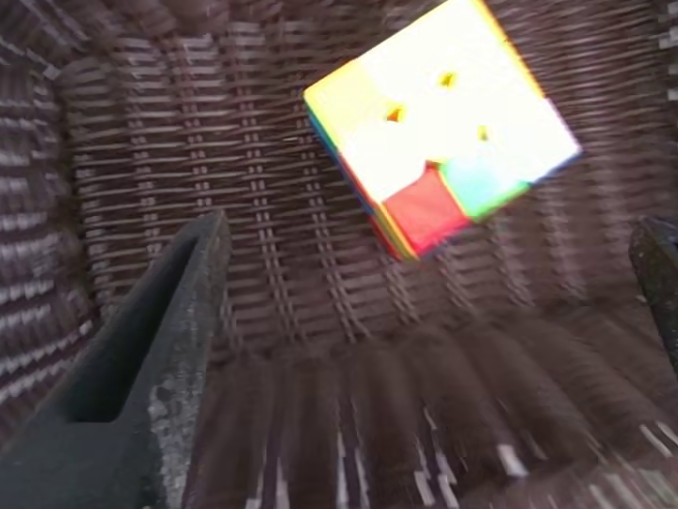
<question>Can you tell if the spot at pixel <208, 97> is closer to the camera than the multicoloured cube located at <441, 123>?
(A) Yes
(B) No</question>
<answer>(B) No</answer>
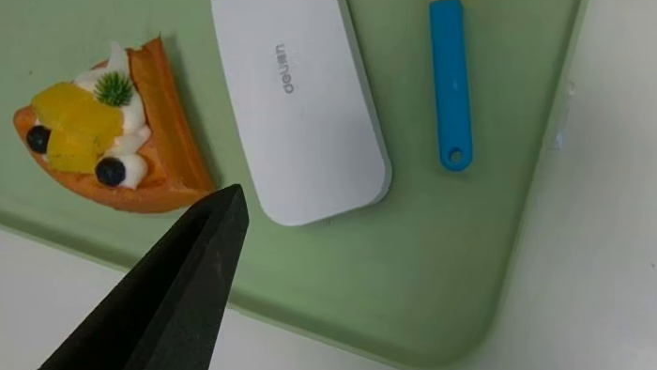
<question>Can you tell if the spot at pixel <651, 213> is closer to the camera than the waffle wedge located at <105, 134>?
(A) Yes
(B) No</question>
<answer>(A) Yes</answer>
